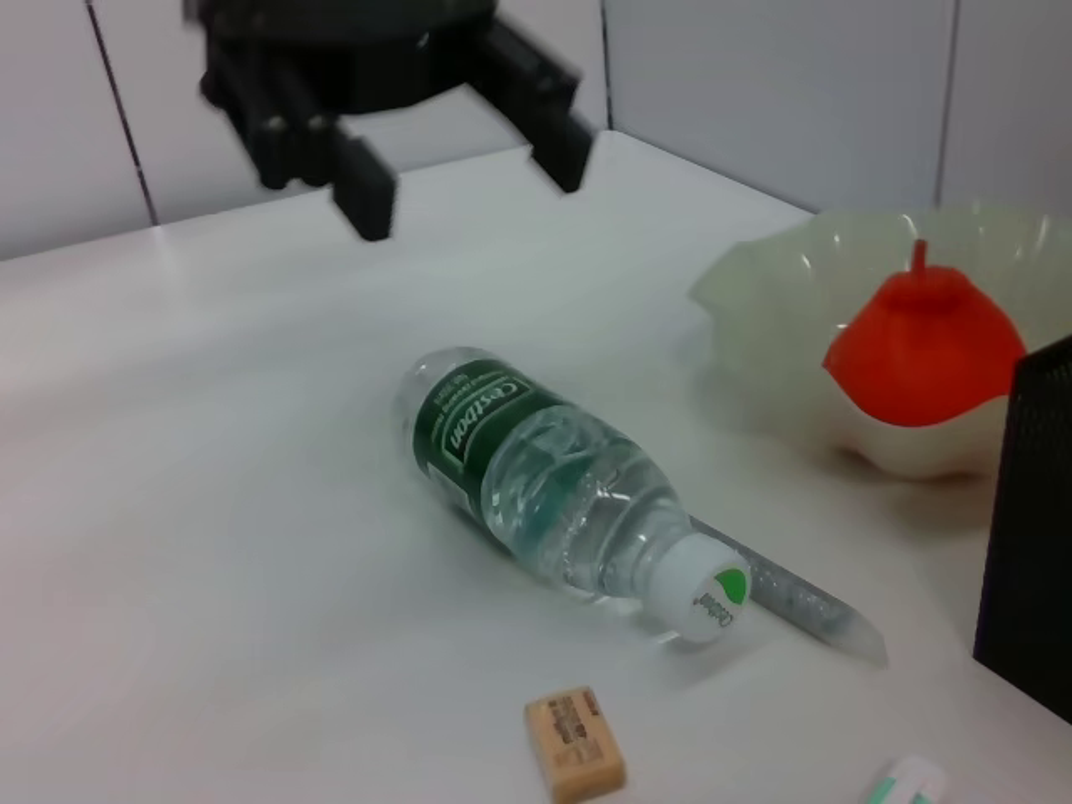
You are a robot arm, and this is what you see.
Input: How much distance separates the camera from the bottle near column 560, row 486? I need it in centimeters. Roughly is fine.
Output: around 35 cm
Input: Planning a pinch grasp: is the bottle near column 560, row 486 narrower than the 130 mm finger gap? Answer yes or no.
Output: yes
